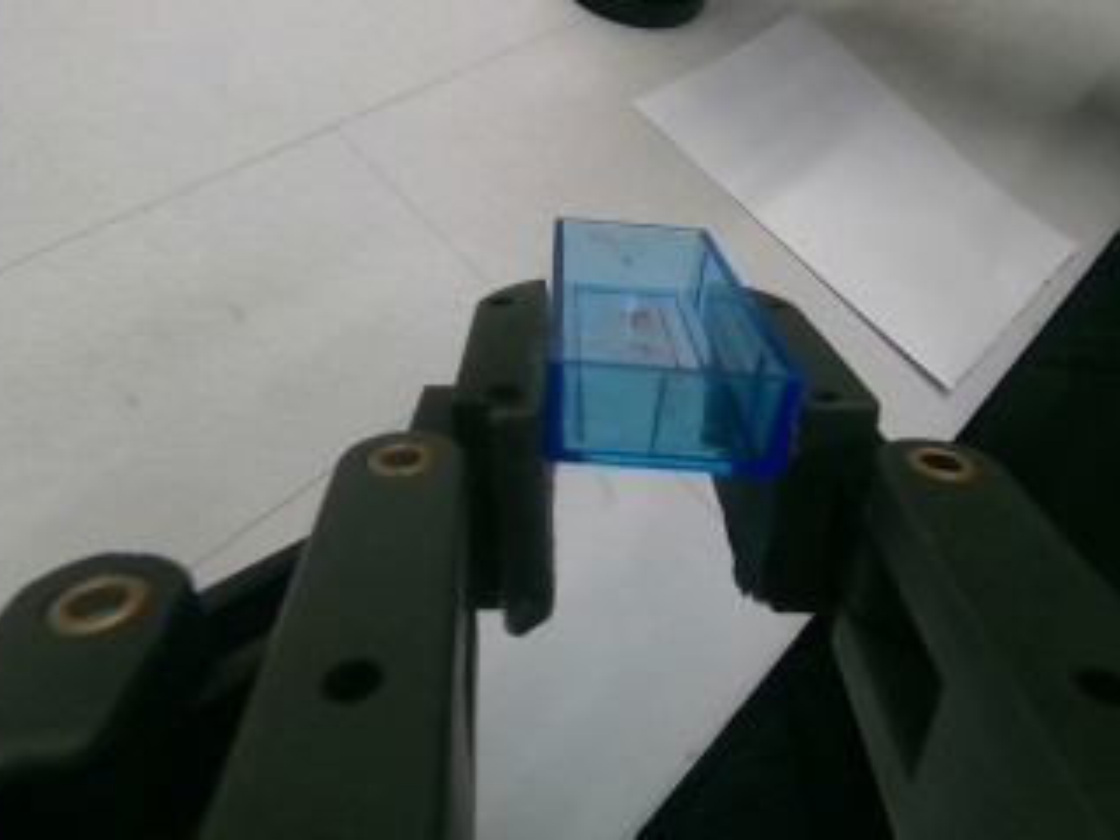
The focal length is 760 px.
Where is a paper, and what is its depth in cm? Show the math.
Location: (936, 253)
Opposite edges: (718, 64), (1009, 316)
Apparent span = sqrt((1009 - 718)^2 + (316 - 64)^2) = 385 px
Actual span ≈ 14.3 cm
Distance = focal length * actual span / apparent span = 760 * 14.3 / 385 = 28.2 cm
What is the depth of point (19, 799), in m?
0.046
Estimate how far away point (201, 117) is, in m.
0.222
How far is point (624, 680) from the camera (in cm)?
17.7
